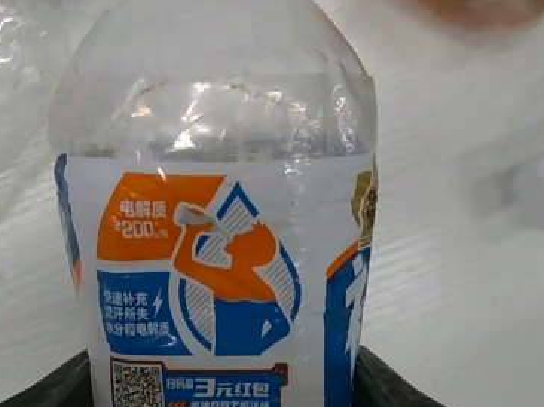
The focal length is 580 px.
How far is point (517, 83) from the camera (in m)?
0.265
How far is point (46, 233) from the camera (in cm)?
23.2
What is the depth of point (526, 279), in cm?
28.0
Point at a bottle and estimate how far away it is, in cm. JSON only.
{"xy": [213, 113], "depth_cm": 9.8}
